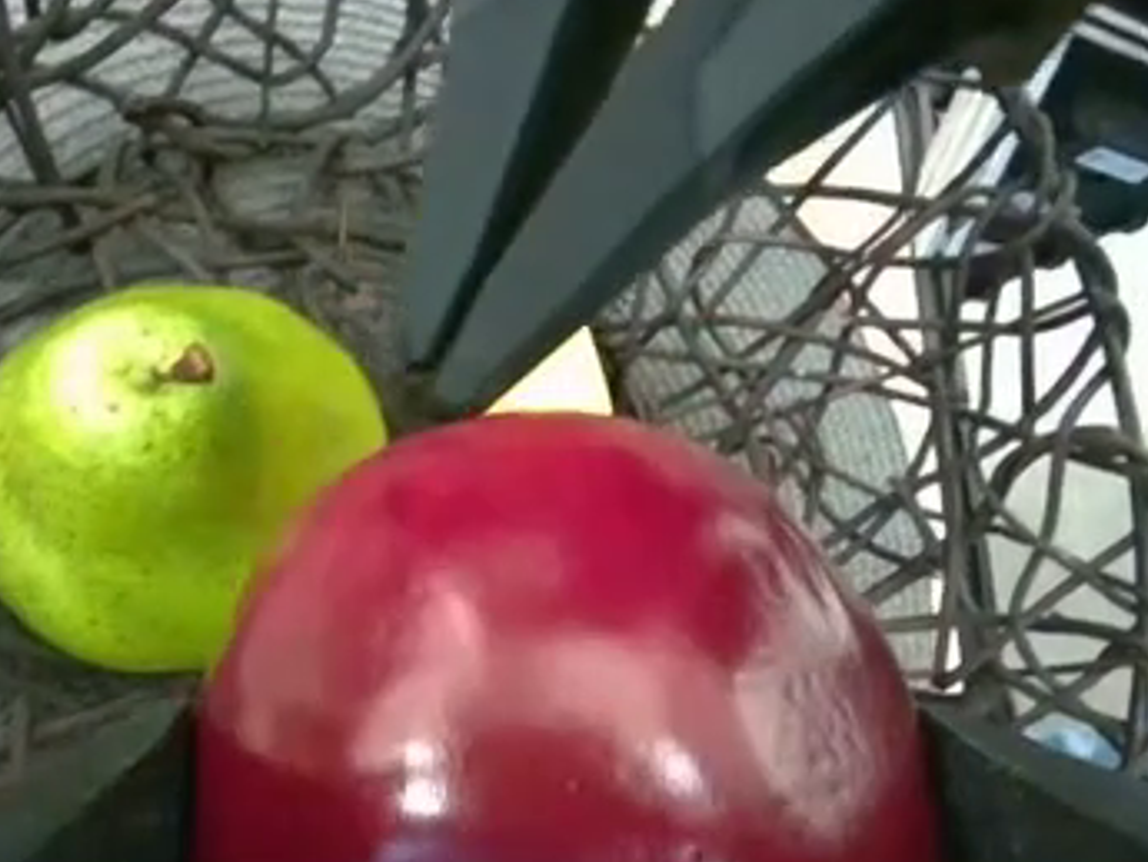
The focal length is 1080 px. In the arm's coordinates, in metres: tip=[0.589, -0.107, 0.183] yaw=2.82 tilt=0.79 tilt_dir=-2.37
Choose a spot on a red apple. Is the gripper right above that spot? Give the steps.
Red apple: at (560, 783)
Spot straight below the gripper: (558, 753)
Offset right in the image: about -0.015 m
Offset up in the image: about -0.007 m
Image right, in the arm's axes = (cos(yaw), sin(yaw)) = (cos(2.82), sin(2.82)) = (-0.949, 0.316)
Image up, in the arm's axes = (-sin(yaw), cos(yaw)) = (-0.316, -0.949)
Move = offset right * image right + offset up * image up = -0.015 * (-0.949, 0.316) + (-0.007) * (-0.316, -0.949) = (0.016, 0.002) m
Goal = tip + move = (0.589, -0.107) + (0.016, 0.002) = (0.605, -0.105) m
Distance to move = sqrt(0.016^2 + 0.002^2) = 0.016 m
Lined up (within 0.02 m)? 0.016 < 0.02, so yes
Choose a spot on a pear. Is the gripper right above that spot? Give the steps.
Pear: at (164, 470)
Spot straight below the gripper: (558, 753)
Offset right in the image: about -0.033 m
Offset up in the image: about 0.050 m
Image right, in the arm's axes = (cos(yaw), sin(yaw)) = (cos(2.82), sin(2.82)) = (-0.949, 0.316)
Image up, in the arm's axes = (-sin(yaw), cos(yaw)) = (-0.316, -0.949)
Move = offset right * image right + offset up * image up = -0.033 * (-0.949, 0.316) + 0.050 * (-0.316, -0.949) = (0.016, -0.058) m
Goal = tip + move = (0.589, -0.107) + (0.016, -0.058) = (0.605, -0.165) m
Distance to move = sqrt(0.016^2 + (-0.058)^2) = 0.060 m
Lined up (within 0.02 m)? 0.060 >= 0.02, so no
